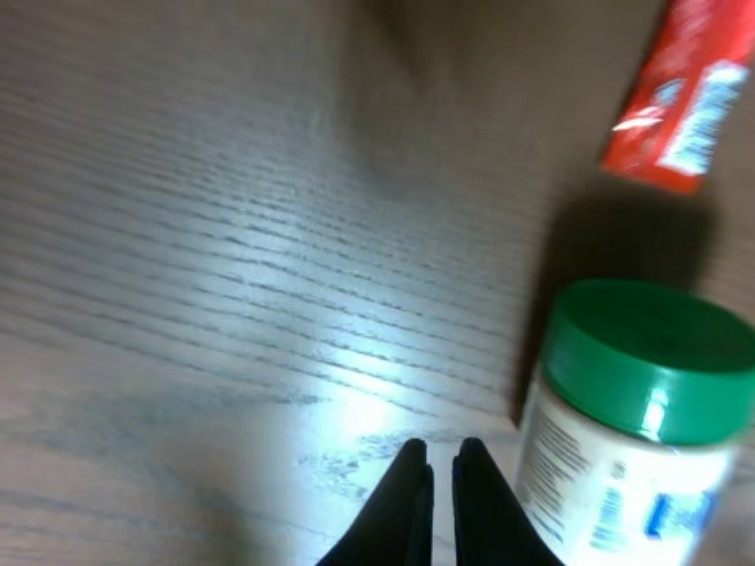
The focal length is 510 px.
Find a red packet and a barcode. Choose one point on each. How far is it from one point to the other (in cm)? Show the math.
Red packet: at (694, 73), depth ≈ 15.4 cm
Barcode: at (691, 150), depth ≈ 16.7 cm
Difference in the image plane ≈ 2.1 cm
Depth difference = 16.7 − 15.4 = 1.3 cm
Straight-line distance = √(difference in the image plane² + depth difference²) = √(2.1² + 1.3²) = 2.5 cm
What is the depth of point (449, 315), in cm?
18.9
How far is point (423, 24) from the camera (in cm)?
14.9
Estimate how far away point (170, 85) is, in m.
0.15
